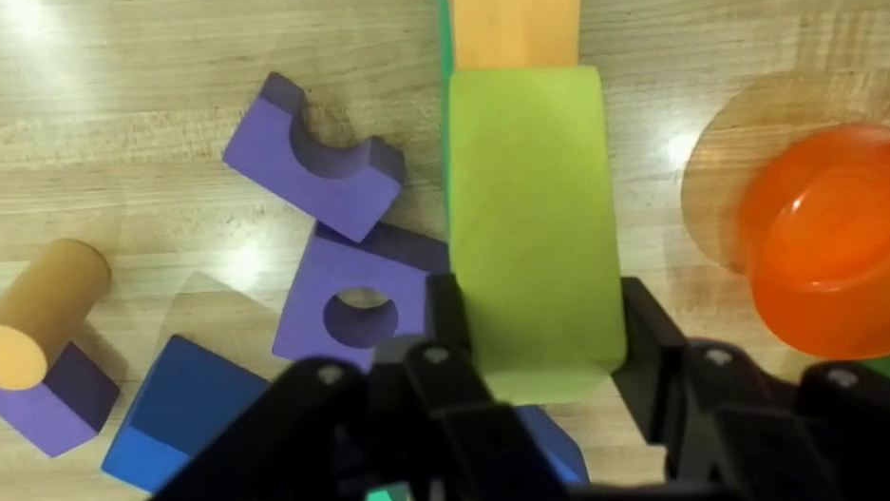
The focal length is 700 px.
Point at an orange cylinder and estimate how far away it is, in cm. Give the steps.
Pixel: (11, 347)
Edges: (7, 287), (68, 342)
Span in the image = sqrt((68 - 7)**2 + (342 - 287)**2) = 82 px
Physical span ~ 3.8 cm
Depth = focal length * physical span / span in the image = 700 * 3.8 / 82 = 32.4 cm
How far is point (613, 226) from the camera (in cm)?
16.2
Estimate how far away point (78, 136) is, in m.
0.345
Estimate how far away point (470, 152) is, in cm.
17.1
